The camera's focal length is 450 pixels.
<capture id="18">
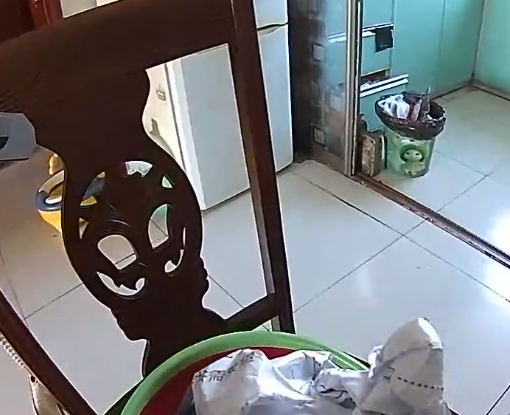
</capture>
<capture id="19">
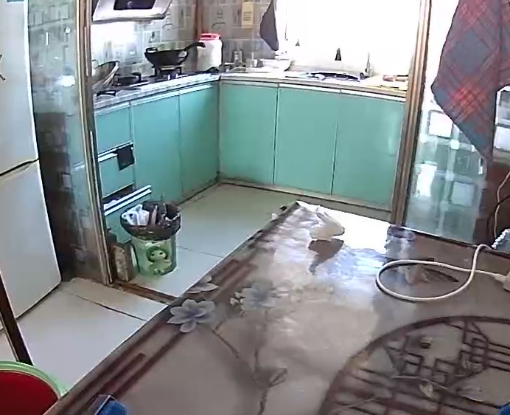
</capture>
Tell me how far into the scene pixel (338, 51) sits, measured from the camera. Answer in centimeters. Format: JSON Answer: {"answer_cm": 295.3}
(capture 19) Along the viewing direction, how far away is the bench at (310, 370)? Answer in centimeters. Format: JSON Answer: {"answer_cm": 45.4}
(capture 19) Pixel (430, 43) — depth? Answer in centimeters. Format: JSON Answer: {"answer_cm": 109.8}
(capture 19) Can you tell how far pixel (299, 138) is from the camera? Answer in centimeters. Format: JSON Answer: {"answer_cm": 290.1}
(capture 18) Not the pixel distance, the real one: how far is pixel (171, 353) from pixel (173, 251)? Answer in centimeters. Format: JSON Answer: {"answer_cm": 14.2}
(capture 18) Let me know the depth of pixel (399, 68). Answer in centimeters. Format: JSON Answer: {"answer_cm": 208.5}
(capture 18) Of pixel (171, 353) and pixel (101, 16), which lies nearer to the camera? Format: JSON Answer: {"answer": "pixel (101, 16)"}
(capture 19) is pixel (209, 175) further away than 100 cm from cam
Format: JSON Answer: {"answer": true}
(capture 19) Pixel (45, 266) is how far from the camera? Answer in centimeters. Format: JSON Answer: {"answer_cm": 190.3}
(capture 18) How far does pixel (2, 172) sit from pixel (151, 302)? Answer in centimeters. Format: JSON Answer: {"answer_cm": 220.7}
